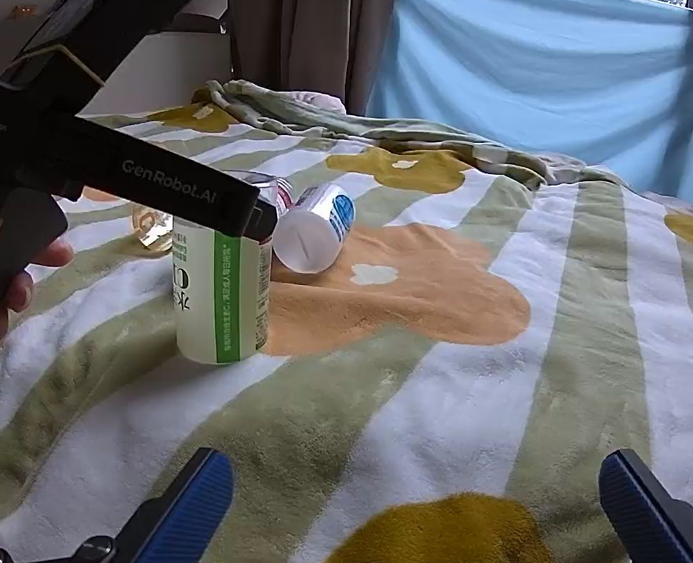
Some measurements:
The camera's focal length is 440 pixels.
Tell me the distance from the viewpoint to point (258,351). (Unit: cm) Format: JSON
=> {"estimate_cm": 26.7}
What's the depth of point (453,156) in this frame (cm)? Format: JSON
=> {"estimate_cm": 75.6}
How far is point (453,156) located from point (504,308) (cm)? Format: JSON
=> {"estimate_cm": 50.8}
